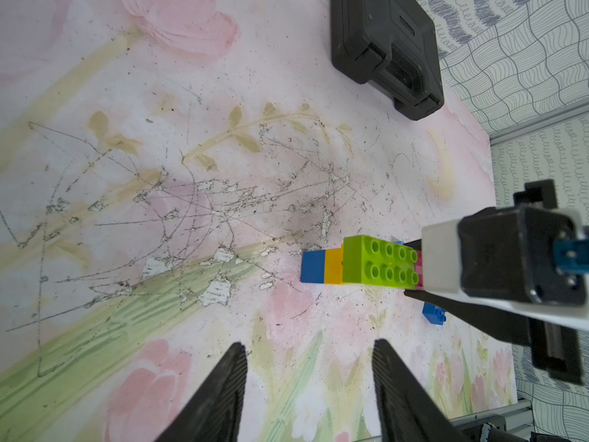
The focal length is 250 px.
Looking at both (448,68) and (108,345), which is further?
(448,68)

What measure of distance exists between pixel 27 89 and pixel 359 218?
331 mm

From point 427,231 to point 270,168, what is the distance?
0.195 meters

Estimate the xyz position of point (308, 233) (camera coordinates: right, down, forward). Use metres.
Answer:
(0.017, 0.013, 0.293)

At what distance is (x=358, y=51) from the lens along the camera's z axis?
1.086 ft

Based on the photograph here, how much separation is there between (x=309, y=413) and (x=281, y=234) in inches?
6.83

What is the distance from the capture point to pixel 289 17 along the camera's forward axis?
331 mm

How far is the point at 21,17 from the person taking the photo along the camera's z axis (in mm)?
182

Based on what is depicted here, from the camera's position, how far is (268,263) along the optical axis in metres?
0.258

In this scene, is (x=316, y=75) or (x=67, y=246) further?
(x=316, y=75)

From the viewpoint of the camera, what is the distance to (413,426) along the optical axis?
0.061 metres

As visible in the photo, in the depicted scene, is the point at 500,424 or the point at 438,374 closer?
the point at 438,374

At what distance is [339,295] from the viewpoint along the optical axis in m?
0.304

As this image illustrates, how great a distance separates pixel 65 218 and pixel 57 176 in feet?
0.093

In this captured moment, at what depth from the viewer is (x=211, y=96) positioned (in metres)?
0.252

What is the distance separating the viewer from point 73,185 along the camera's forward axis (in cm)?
18.4

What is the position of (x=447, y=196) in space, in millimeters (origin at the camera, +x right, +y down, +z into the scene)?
(337, -51, 520)

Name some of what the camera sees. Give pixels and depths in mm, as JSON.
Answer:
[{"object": "green toy block", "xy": [360, 260], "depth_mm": 170}]
